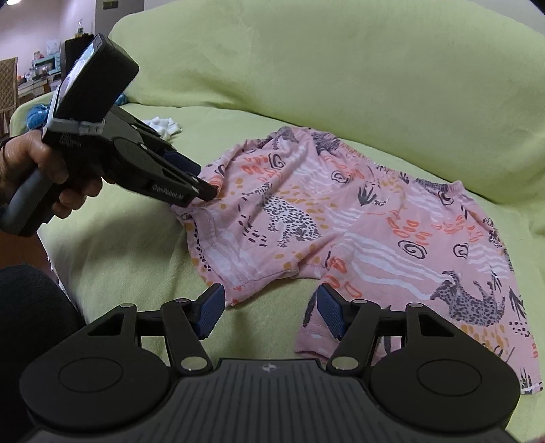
depth of the sofa backrest at (340, 85)
Don't guess: give "NOT_FOUND" if it isn't shown. Approx. 47.7 centimetres.
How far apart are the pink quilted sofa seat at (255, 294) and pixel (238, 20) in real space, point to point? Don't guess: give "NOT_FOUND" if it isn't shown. NOT_FOUND
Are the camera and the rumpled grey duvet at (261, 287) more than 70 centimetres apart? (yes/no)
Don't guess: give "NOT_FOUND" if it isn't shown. NOT_FOUND
